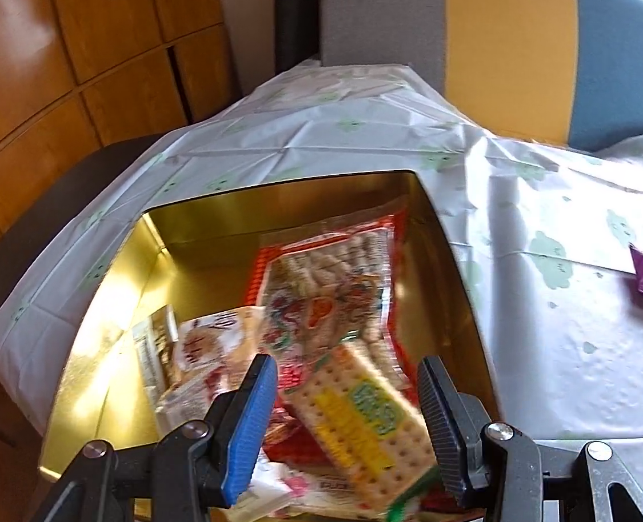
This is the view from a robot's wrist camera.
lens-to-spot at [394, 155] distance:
42 centimeters
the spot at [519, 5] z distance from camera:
63 centimeters
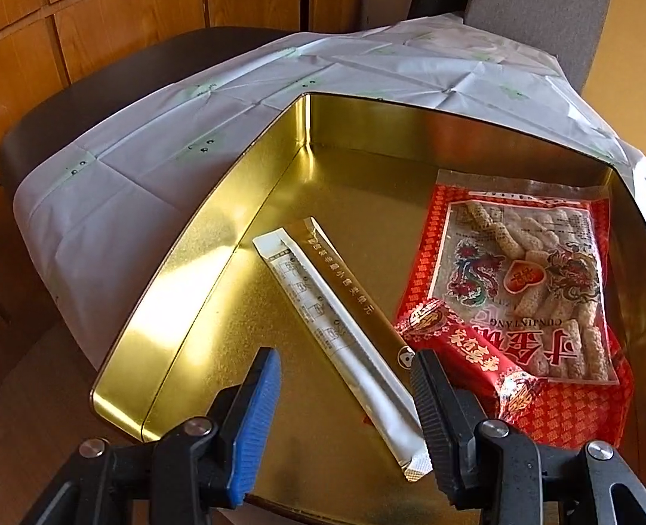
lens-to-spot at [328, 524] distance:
9 centimeters
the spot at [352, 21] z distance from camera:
119 centimeters
